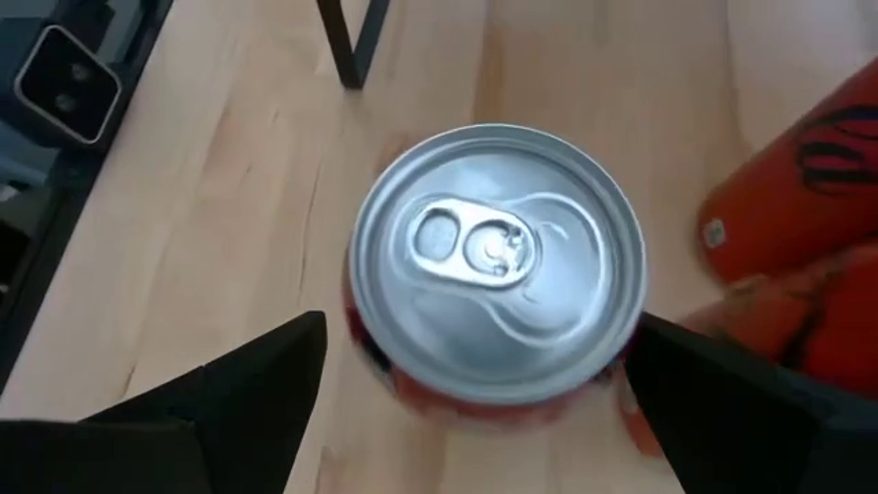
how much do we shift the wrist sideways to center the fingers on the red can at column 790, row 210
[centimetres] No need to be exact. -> Right 12 cm.
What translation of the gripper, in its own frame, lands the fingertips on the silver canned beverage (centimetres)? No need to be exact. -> Right 0 cm / up 2 cm / back 2 cm.
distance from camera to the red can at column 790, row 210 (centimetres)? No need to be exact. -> Approximately 16 cm.
